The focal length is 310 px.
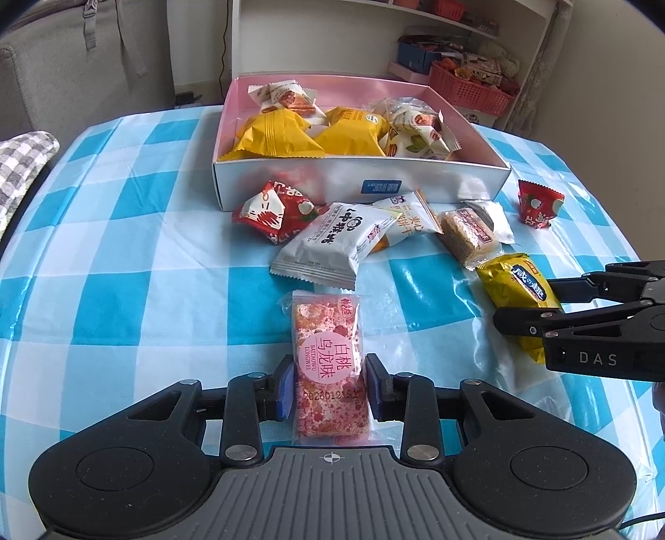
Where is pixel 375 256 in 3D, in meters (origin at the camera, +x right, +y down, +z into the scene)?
(0.030, -0.022, 0.218)

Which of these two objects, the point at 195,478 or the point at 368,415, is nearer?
the point at 195,478

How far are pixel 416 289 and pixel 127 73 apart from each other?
74.9cm

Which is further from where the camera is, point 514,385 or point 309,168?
point 309,168

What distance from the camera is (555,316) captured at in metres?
0.14

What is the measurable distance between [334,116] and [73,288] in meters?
0.26

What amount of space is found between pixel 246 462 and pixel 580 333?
0.15m

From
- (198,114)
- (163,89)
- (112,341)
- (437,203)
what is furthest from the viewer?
(163,89)

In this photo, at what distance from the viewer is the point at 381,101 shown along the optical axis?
32.0 centimetres

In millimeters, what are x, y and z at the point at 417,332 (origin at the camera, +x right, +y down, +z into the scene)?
(53, 28, 188)

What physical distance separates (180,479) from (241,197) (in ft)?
0.66

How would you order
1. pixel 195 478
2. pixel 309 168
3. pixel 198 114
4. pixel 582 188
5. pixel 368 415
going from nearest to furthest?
pixel 195 478 → pixel 368 415 → pixel 309 168 → pixel 198 114 → pixel 582 188

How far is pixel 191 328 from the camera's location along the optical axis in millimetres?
169

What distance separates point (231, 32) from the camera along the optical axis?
0.55m

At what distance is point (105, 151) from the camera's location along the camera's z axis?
9.93 inches

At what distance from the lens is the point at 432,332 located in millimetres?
189

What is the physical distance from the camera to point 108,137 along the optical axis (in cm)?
26.7

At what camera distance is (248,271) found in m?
0.20

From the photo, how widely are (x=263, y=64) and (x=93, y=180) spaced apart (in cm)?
106.5

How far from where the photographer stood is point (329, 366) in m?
0.14

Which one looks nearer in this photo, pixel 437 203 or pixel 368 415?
pixel 368 415

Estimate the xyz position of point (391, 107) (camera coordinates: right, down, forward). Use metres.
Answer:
(0.062, -0.191, 0.287)

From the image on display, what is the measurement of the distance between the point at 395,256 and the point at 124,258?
0.20 meters
